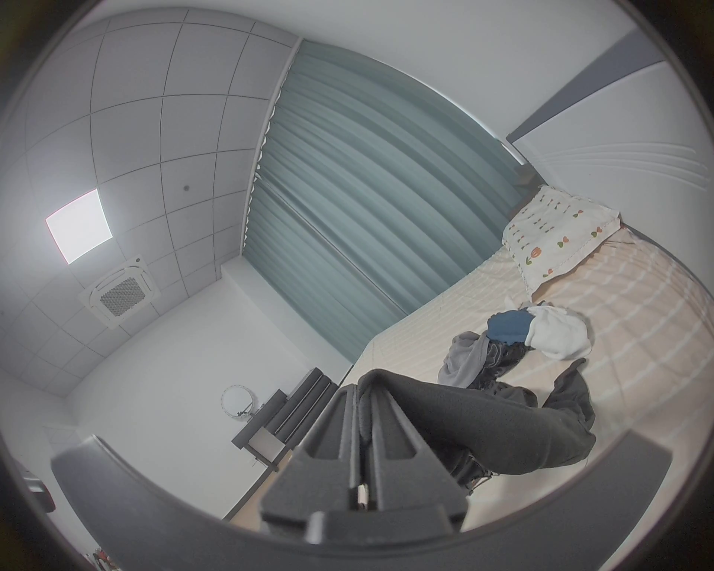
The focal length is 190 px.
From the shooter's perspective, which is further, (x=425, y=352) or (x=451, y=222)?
(x=451, y=222)

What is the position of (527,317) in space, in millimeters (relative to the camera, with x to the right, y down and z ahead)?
(463, 85, 411)

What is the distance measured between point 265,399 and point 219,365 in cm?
91.1

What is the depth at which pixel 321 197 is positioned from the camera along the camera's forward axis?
189.6cm

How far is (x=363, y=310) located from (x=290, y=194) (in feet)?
5.49

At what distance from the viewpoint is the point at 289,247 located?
2.52 meters

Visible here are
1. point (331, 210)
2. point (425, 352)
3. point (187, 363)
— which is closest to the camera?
point (425, 352)

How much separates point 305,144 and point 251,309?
8.821ft

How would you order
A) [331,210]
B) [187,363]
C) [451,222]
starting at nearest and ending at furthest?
[451,222] < [331,210] < [187,363]

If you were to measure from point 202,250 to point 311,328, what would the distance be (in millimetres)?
2144

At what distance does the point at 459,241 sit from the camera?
1.47m

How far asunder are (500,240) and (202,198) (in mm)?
3069

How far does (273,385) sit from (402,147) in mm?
3501

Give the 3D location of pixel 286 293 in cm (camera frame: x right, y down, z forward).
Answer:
(-118.9, 13.5, 317.1)

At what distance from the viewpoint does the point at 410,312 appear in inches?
82.22

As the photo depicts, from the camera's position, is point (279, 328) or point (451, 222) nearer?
point (451, 222)

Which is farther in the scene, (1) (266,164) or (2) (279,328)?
(2) (279,328)

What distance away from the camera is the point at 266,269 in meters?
3.12

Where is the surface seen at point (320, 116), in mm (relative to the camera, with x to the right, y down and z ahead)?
(-331, -1582, 1432)

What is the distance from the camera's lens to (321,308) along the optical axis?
2851 mm

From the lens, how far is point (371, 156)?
1451 millimetres

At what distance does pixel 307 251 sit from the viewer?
2.39 metres

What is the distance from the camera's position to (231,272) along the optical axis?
3.02 metres
